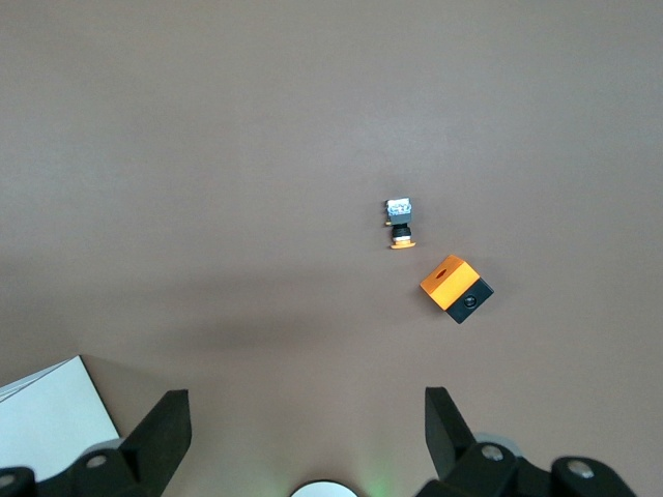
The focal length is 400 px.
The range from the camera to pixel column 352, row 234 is 25 in.
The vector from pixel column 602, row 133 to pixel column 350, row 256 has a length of 17 in.
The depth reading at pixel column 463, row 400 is 27 in.
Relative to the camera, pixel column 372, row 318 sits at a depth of 26 in.
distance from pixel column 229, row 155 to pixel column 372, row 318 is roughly 14 in
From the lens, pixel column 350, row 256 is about 26 in away.
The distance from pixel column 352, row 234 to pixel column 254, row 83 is 11 in.
